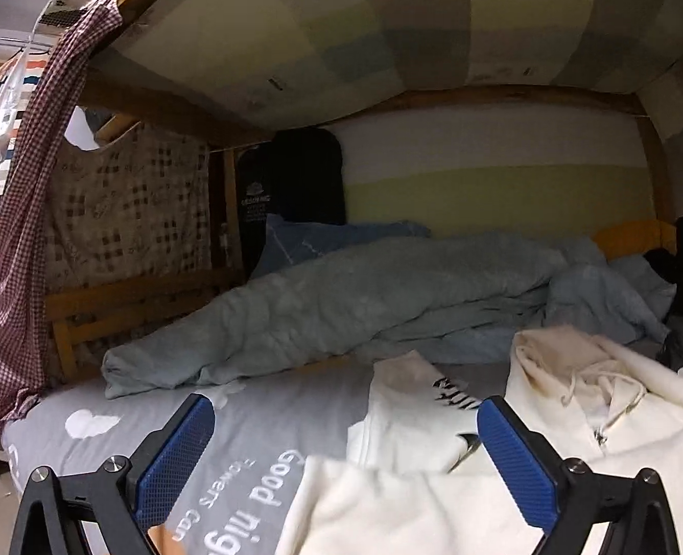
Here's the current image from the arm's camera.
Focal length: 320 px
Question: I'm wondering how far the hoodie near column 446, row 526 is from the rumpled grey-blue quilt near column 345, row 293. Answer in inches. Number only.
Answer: 26

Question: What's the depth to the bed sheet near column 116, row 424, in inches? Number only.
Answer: 15

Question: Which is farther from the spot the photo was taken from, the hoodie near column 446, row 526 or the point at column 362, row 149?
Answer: point at column 362, row 149

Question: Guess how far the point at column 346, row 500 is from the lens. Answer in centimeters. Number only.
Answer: 18

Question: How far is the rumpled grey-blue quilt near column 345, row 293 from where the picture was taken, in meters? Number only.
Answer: 0.82

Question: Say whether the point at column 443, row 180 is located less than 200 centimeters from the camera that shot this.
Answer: Yes.

